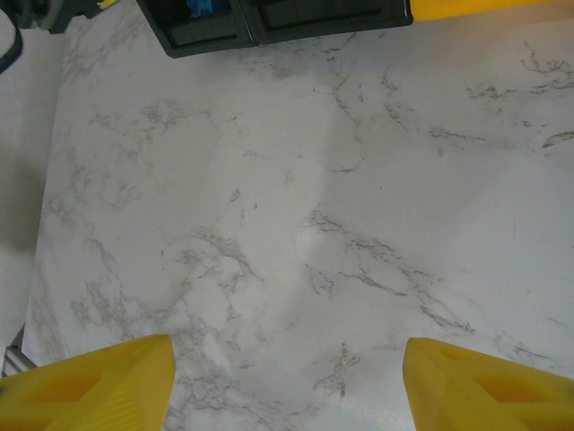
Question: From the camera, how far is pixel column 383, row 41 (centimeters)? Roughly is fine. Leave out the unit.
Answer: 23

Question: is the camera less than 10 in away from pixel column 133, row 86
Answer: No.

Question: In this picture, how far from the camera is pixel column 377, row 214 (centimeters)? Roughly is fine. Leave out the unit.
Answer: 23

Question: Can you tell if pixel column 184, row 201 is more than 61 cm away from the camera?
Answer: No.

